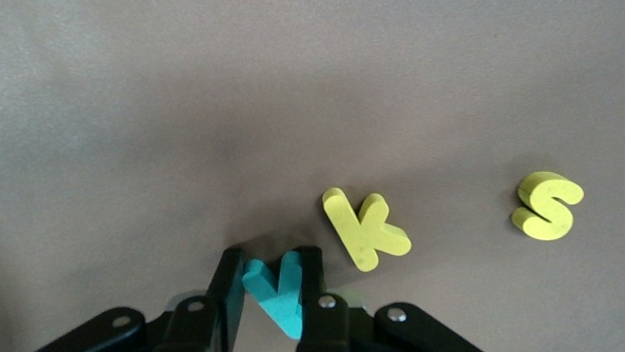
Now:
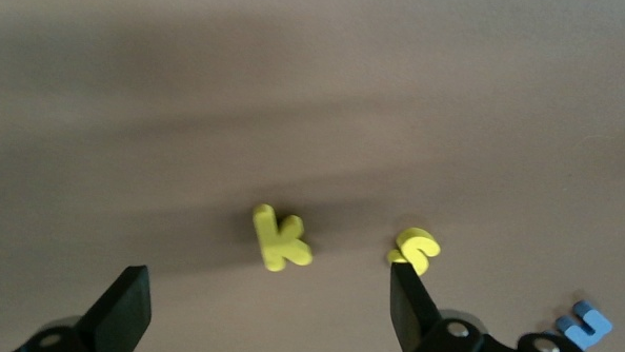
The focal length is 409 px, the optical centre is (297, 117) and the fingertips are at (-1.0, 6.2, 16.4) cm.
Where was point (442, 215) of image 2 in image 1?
[572, 145]
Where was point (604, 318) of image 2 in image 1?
out of view
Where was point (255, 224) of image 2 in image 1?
[328, 214]
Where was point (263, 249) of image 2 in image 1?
[347, 244]
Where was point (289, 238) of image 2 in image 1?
[375, 224]
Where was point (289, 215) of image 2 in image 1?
[367, 196]
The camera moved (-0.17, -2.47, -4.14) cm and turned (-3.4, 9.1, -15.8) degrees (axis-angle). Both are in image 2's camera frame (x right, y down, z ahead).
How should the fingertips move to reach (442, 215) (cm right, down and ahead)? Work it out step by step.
Match in image 1: (572, 145)
Lens distortion: small
Corrected for the turn = (572, 145) rotated by (3.4, -9.1, 15.8) degrees = (473, 178)
Disparity in y = 178 − 215 = -37 px
Pixels from centre = 178 − 117 = 61 px
Depth = (focal length × move down − pixels from centre × move ahead) / disparity = (409 × (-2.47) − 61 × (-4.14)) / (-37) = (-1010.23 − (-252.54)) / (-37) = -757.69 / (-37) = 20.5 cm
Right of the camera = (x − centre x) × depth / focal length = (442 − 297) × 20.5 / 409 = 7.3 cm
Down from the camera = (y − centre y) × depth / focal length = (215 − 117) × 20.5 / 409 = 4.9 cm
Offset = (right, down, depth) − fingertips = (7.3, 4.9, 20.5) − (-1.0, 6.2, 16.4) = (8.3, -1.3, 4.1) cm
Between the fingers? no
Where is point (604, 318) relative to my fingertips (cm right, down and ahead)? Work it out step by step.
Match in image 1: out of view, so can't triangulate
Depth by eye ≈ 23.3 cm
Right of the camera ≈ 17.6 cm
Down from the camera ≈ 11.6 cm
Offset = (right, down, depth) − fingertips = (17.6, 11.6, 23.3) − (-1.0, 6.2, 16.4) = (18.6, 5.4, 6.9) cm
Between the fingers? no
